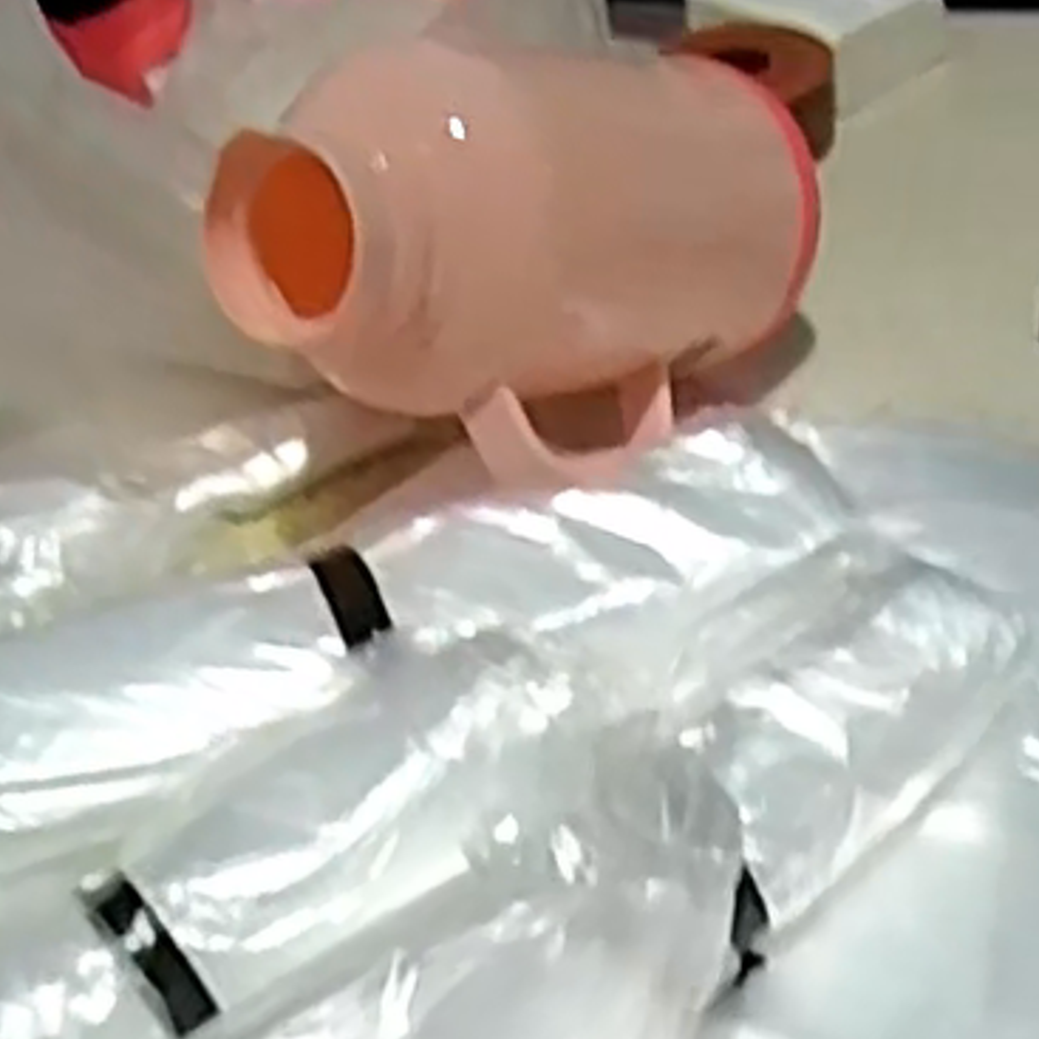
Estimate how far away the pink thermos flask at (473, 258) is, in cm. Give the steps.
Edges: (200, 243), (819, 243)
Real span ≈ 23.0 cm
Span in the image = 819 - 200 = 619 px
Focal length ≈ 1780 px
Distance = focal length * real span / span in the image = 1780 * 23.0 / 619 = 66.1 cm
